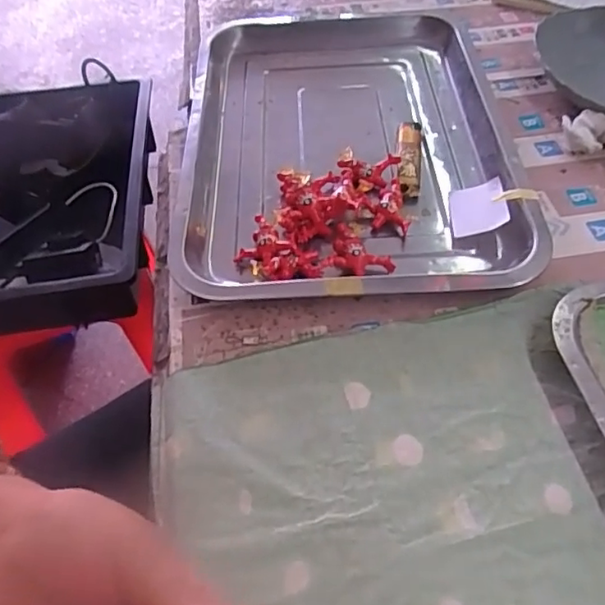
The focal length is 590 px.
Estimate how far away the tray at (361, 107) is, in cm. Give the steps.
Edge pixels: (169, 245), (553, 245)
Physical size ~ 32.9 cm
Size in pixels = 553 - 169 = 384 px
Depth = focal length * physical size / size in pixels = 590 * 32.9 / 384 = 50.5 cm
